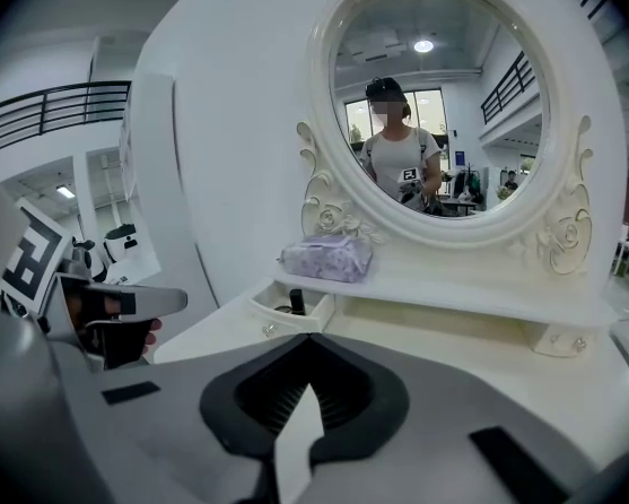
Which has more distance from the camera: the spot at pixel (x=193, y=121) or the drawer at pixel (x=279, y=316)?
the spot at pixel (x=193, y=121)
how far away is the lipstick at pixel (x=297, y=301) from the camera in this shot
285 mm
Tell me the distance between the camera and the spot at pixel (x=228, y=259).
756 mm
